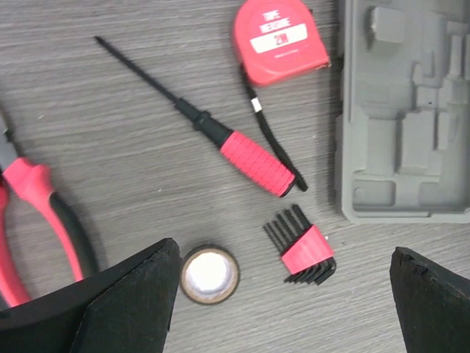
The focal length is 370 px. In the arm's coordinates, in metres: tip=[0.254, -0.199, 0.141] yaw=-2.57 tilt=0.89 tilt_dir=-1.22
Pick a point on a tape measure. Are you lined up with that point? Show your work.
Tape measure: pixel (277, 43)
Going straight down, the gripper lands at: (240, 232)
Error right in the picture: about 0.022 m
Error up in the picture: about 0.131 m
Picture right, in the arm's axes = (cos(yaw), sin(yaw)) = (cos(-2.57), sin(-2.57)) = (-0.841, -0.541)
Picture up, in the arm's axes = (-sin(yaw), cos(yaw)) = (0.541, -0.841)
Move = error right * picture right + error up * picture up = 0.022 * (-0.841, -0.541) + 0.131 * (0.541, -0.841) = (0.052, -0.122) m
New position = tip + move = (0.254, -0.199) + (0.052, -0.122) = (0.306, -0.321) m
Length of the move = sqrt(0.052^2 + (-0.122)^2) = 0.133 m
Lined up (within 0.02 m)? 0.133 >= 0.02, so no
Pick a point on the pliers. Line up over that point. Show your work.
Pliers: pixel (0, 166)
Going straight down, the gripper lands at: (240, 232)
Error right in the picture: about -0.146 m
Error up in the picture: about 0.043 m
Picture right, in the arm's axes = (cos(yaw), sin(yaw)) = (cos(-2.57), sin(-2.57)) = (-0.841, -0.541)
Picture up, in the arm's axes = (-sin(yaw), cos(yaw)) = (0.541, -0.841)
Move = error right * picture right + error up * picture up = -0.146 * (-0.841, -0.541) + 0.043 * (0.541, -0.841) = (0.146, 0.043) m
New position = tip + move = (0.254, -0.199) + (0.146, 0.043) = (0.400, -0.156) m
Length of the move = sqrt(0.146^2 + 0.043^2) = 0.152 m
Lined up before the move (within 0.02 m)? 0.152 >= 0.02, so no
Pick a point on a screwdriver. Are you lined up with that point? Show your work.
Screwdriver: pixel (244, 153)
Going straight down, the gripper lands at: (240, 232)
Error right in the picture: about 0.000 m
Error up in the picture: about 0.054 m
Picture right, in the arm's axes = (cos(yaw), sin(yaw)) = (cos(-2.57), sin(-2.57)) = (-0.841, -0.541)
Picture up, in the arm's axes = (-sin(yaw), cos(yaw)) = (0.541, -0.841)
Move = error right * picture right + error up * picture up = 0.000 * (-0.841, -0.541) + 0.054 * (0.541, -0.841) = (0.029, -0.045) m
New position = tip + move = (0.254, -0.199) + (0.029, -0.045) = (0.283, -0.244) m
Length of the move = sqrt(0.029^2 + (-0.045)^2) = 0.054 m
Lined up (within 0.02 m)? 0.054 >= 0.02, so no
